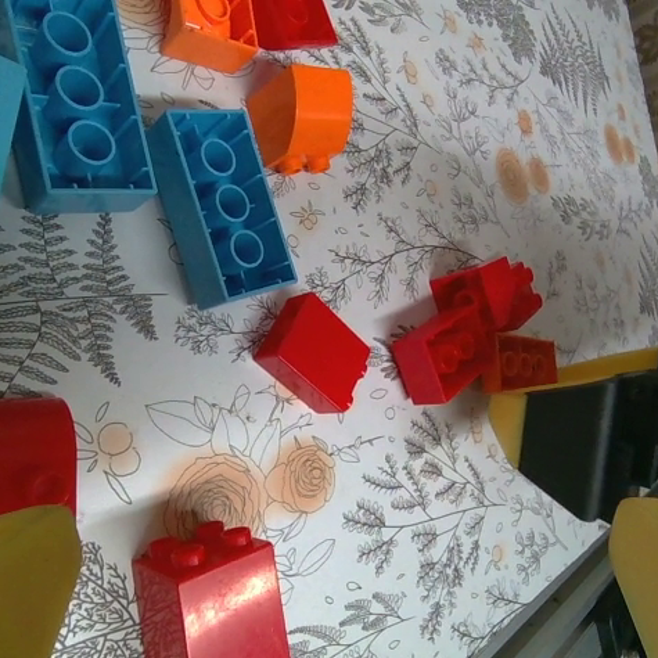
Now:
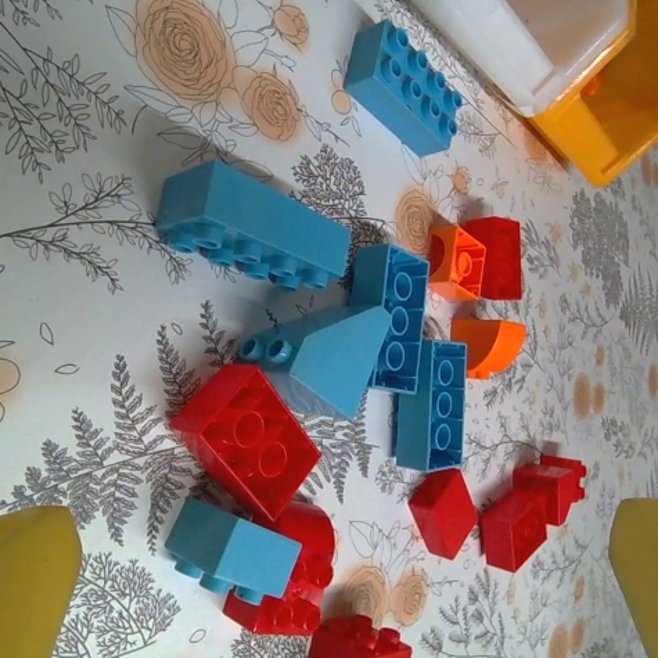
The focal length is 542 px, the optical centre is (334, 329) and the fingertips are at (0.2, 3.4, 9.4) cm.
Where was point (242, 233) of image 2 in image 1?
out of view
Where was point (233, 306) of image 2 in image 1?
out of view
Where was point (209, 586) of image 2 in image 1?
out of view
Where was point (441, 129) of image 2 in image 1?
out of view
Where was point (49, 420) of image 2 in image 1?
out of view
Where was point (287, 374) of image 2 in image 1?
out of view
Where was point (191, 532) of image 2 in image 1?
out of view
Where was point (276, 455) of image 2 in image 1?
out of view
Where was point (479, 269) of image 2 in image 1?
[246, 9]
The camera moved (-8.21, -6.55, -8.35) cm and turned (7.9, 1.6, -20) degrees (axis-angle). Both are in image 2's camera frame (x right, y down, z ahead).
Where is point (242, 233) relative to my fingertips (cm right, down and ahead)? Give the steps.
In image 1: out of view, so can't triangulate
Depth by eye ≈ 17.2 cm
Right of the camera = (x - centre x) * depth / focal length = (242 - 334) * 17.2 / 542 = -2.9 cm
Down from the camera = (y - centre y) * depth / focal length = (233 - 329) * 17.2 / 542 = -3.0 cm
Offset = (right, down, depth) - fingertips = (-2.9, -3.0, 17.2) - (0.2, 3.4, 9.4) = (-3.1, -6.4, 7.8) cm
Between the fingers? no
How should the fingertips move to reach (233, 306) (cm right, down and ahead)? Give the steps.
In image 1: out of view, so can't triangulate
Depth by eye ≈ 20.7 cm
Right of the camera = (x - centre x) * depth / focal length = (233 - 334) * 20.7 / 542 = -3.9 cm
Down from the camera = (y - centre y) * depth / focal length = (306 - 329) * 20.7 / 542 = -0.9 cm
Offset = (right, down, depth) - fingertips = (-3.9, -0.9, 20.7) - (0.2, 3.4, 9.4) = (-4.1, -4.3, 11.3) cm
Between the fingers? no
